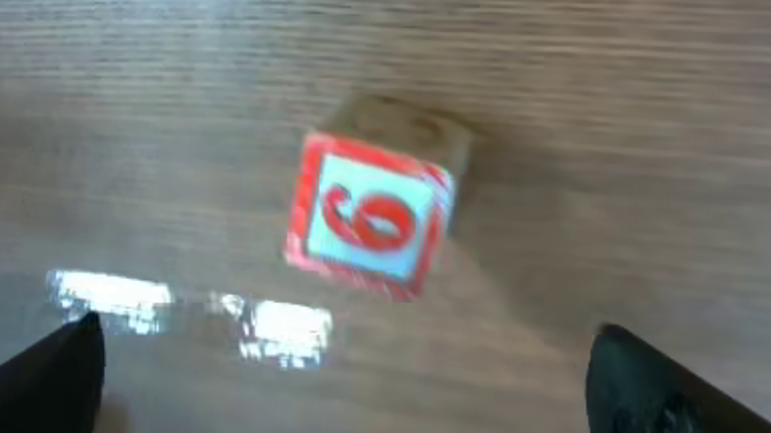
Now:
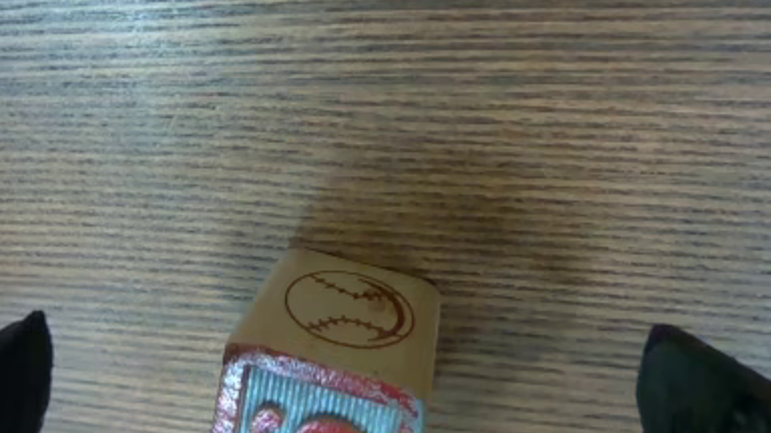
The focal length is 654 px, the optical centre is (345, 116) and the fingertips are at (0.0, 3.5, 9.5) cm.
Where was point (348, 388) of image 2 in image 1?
[396, 170]
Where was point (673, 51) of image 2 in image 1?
out of view
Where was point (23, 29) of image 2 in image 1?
out of view
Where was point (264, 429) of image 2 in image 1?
[332, 207]
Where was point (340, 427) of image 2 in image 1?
[390, 203]
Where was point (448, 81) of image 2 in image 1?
out of view
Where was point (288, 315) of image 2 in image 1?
[352, 126]
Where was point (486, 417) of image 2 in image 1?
[502, 239]
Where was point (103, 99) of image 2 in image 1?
out of view
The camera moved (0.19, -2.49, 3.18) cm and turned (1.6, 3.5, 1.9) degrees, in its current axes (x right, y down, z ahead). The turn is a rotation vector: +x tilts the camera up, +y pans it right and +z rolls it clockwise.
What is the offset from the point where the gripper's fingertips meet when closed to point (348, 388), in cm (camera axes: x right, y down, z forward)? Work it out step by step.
Same point in image 1: (396, 170)
Lens distortion: small
Without the rotation = (396, 170) rotated by (-1.6, -3.5, -1.9) degrees = (358, 187)
Parallax in y = 187 - 388 = -201 px
Pixels from centre = 187 - 116 = 71 px
Depth = (focal length * move down - pixels from centre * move ahead) / parallax = (654 * (-2.49) - 71 * 3.18) / (-201) = (-1628.46 - 225.78) / (-201) = -1854.24 / (-201) = 9.2 cm
Right of the camera = (x - centre x) * depth / focal length = (348 - 345) * 9.2 / 654 = 0.0 cm
Down from the camera = (y - centre y) * depth / focal length = (388 - 116) * 9.2 / 654 = 3.8 cm
From the fingertips = (right, down, depth) - fingertips = (0.0, 3.8, 9.2) - (0.0, 3.5, 9.5) = (0.0, 0.3, -0.3) cm
Between the fingers? yes
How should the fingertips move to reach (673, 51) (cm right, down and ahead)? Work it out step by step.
Same point in image 1: out of view, so can't triangulate
Depth by eye ~ 10.0 cm
Right of the camera = (x - centre x) * depth / focal length = (673 - 345) * 10.0 / 654 = 5.0 cm
Down from the camera = (y - centre y) * depth / focal length = (51 - 116) * 10.0 / 654 = -1.0 cm
From the fingertips = (right, down, depth) - fingertips = (5.0, -1.0, 10.0) - (0.0, 3.5, 9.5) = (5.0, -4.5, 0.5) cm
Between the fingers? no
